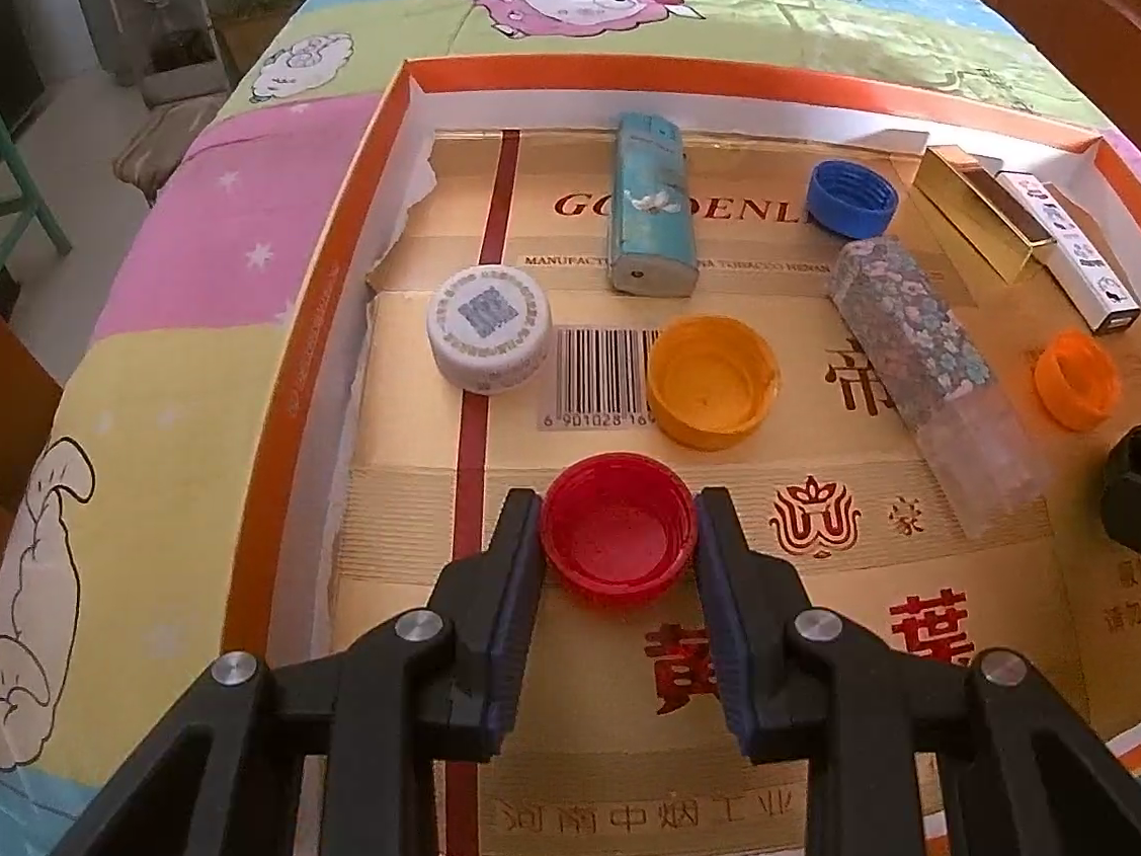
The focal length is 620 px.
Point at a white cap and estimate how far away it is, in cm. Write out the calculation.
Location: (489, 312)
Edges: (431, 343), (549, 313)
Span in pixels = sqrt((549 - 431)^2 + (343 - 313)^2) = 122 px
Real span ≈ 2.8 cm
Depth = focal length * real span / span in pixels = 620 * 2.8 / 122 = 14.2 cm
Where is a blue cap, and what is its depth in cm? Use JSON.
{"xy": [849, 198], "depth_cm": 19.2}
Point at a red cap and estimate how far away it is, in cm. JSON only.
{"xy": [619, 518], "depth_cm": 12.3}
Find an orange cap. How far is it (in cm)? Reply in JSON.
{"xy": [1074, 376], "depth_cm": 15.2}
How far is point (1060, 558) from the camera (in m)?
0.126
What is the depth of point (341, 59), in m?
0.259
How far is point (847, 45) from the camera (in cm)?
29.6
